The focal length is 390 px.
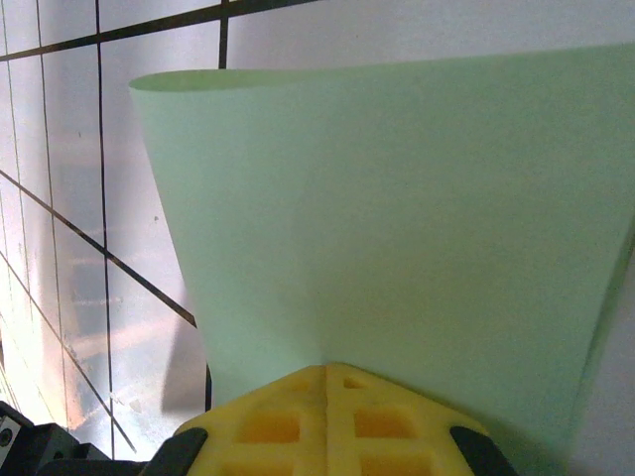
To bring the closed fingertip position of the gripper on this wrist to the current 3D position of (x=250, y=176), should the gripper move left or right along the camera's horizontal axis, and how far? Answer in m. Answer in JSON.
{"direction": "left", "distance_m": 0.019}

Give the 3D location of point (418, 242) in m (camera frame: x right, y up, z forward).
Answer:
(0.018, 0.000, 0.071)

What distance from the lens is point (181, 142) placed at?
119 millimetres

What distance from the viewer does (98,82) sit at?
0.584ft

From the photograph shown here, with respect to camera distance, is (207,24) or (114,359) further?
(114,359)

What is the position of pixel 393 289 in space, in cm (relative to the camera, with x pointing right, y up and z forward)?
(1.5, -0.9, 7.7)

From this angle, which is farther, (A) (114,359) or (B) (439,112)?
(A) (114,359)

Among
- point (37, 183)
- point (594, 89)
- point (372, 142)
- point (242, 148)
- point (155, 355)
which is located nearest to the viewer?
point (594, 89)

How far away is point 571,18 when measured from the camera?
0.054 m

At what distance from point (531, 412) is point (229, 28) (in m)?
0.114

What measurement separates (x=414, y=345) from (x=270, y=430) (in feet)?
0.104

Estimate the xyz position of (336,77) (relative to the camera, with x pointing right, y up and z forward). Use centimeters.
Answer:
(0.4, 3.2, 7.7)

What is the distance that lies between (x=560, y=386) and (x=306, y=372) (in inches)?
1.88

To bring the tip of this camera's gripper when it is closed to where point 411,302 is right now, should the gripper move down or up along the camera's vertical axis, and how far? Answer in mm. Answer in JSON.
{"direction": "up", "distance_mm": 23}

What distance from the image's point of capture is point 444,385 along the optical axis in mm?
74

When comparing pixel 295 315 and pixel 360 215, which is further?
pixel 295 315

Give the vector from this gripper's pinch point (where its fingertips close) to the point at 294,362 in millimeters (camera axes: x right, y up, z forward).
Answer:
(-8, 2, 11)

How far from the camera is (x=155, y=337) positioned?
0.168 meters

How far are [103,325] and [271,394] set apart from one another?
0.583 feet

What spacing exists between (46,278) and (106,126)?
7.37 inches

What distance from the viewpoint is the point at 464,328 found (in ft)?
0.227

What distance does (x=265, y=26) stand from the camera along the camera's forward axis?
0.319ft

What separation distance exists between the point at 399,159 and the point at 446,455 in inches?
1.89

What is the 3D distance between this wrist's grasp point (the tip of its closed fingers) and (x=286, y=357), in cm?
1.7

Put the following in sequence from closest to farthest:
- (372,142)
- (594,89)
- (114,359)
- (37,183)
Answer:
(594,89)
(372,142)
(114,359)
(37,183)

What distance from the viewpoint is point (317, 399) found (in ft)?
0.241

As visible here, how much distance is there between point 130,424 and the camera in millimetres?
205
